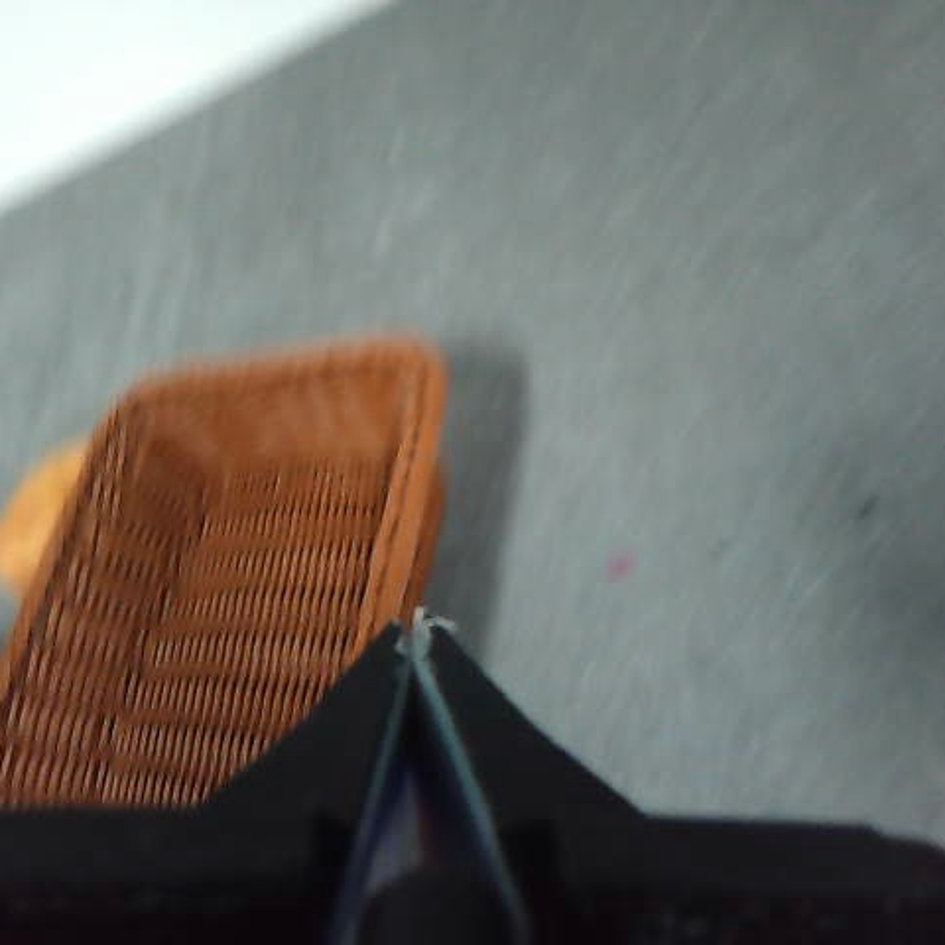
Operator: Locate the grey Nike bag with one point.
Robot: no grey Nike bag in view
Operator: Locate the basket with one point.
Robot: (252,571)
